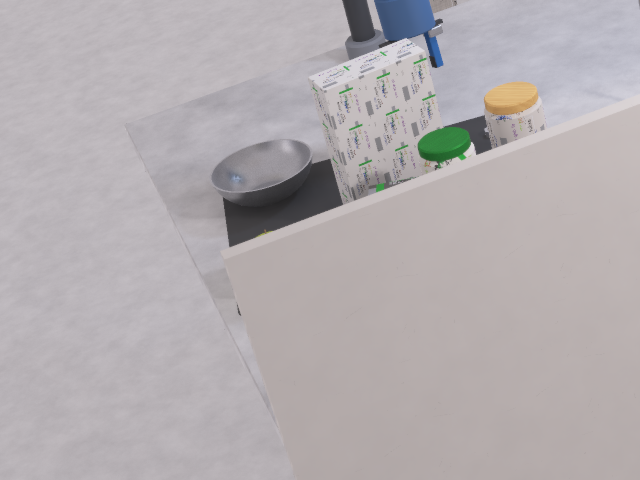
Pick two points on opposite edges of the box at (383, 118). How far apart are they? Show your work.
Actual size ≈ 16.2 cm
Edges: (324, 135), (437, 103)
Apparent size = √((437 - 324)² + (135 - 103)²) = 117 px
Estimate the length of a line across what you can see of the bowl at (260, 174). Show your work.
Actual size ≈ 15.1 cm
Edges: (214, 188), (311, 160)
Apparent size = √((311 - 214)² + (188 - 160)²) = 101 px
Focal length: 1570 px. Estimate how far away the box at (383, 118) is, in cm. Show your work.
Depth = focal length · actual size / apparent size = 1570 · 16.2 / 117 = 217.4 cm
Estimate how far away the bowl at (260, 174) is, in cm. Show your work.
Depth = focal length · actual size / apparent size = 1570 · 15.1 / 101 = 234.7 cm
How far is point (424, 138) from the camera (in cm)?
207.4
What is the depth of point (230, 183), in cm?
237.9
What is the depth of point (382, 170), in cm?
218.8
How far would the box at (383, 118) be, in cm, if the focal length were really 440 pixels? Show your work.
Depth = focal length · actual size / apparent size = 440 · 16.2 / 117 = 60.9 cm
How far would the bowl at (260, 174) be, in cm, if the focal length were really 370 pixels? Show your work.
Depth = focal length · actual size / apparent size = 370 · 15.1 / 101 = 55.3 cm
